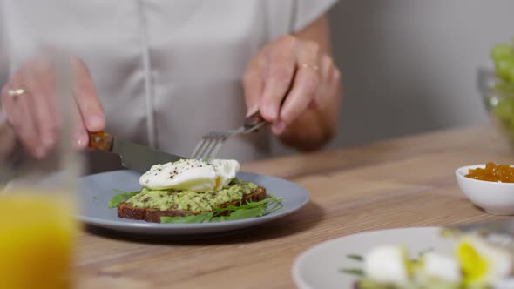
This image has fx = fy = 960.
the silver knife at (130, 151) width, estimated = 2.5 cm
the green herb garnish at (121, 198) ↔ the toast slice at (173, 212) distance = 8.1 cm
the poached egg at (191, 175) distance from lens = 82.9 cm
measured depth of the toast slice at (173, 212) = 80.6 cm
